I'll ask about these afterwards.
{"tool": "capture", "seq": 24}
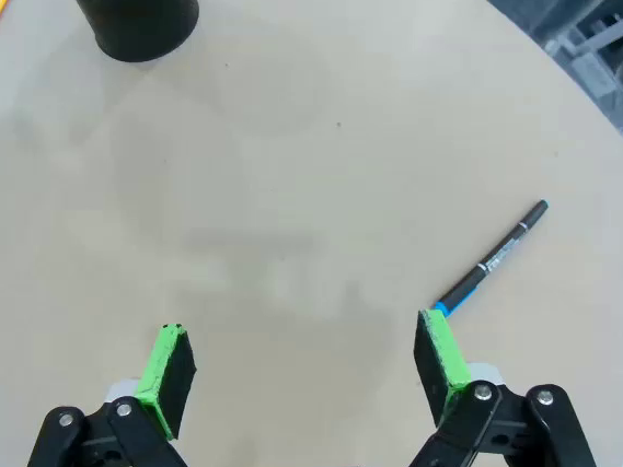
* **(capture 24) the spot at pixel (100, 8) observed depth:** 0.19 metres
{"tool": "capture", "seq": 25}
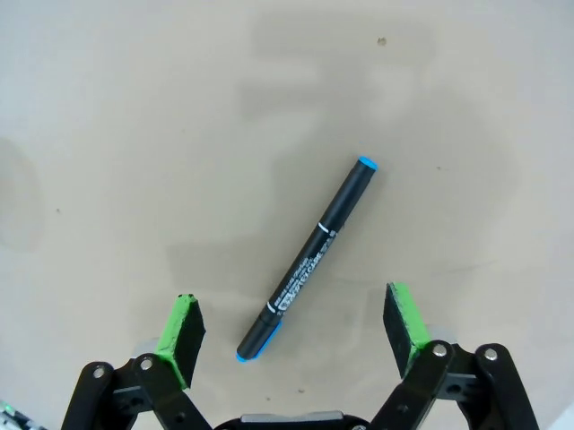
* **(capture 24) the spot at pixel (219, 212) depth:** 0.25 metres
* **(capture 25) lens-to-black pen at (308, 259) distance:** 0.15 metres
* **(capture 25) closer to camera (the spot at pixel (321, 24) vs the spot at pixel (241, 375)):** the spot at pixel (321, 24)
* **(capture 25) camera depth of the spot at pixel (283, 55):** 0.13 metres
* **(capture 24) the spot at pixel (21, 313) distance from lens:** 0.24 metres
